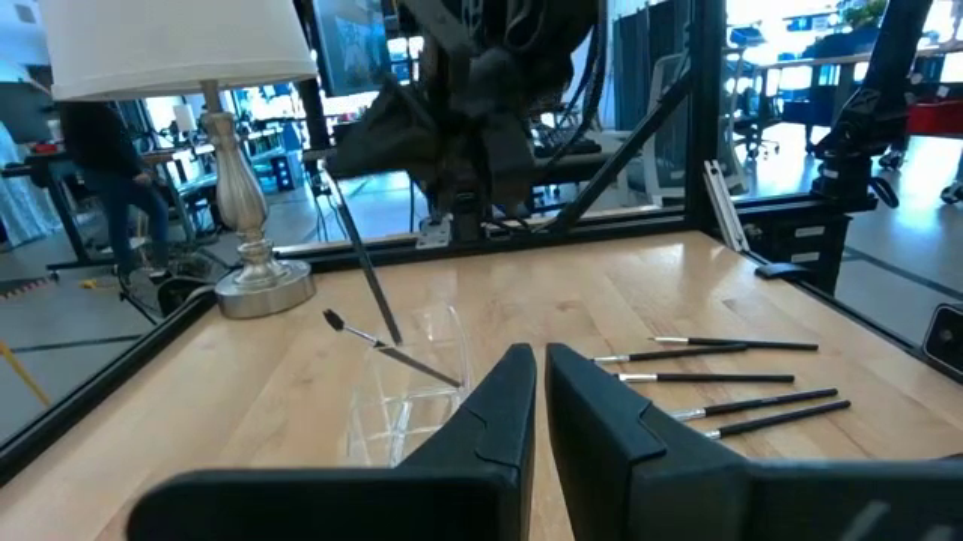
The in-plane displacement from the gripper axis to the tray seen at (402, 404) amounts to 8cm left and 19cm down.
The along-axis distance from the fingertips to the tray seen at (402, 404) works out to 26cm.
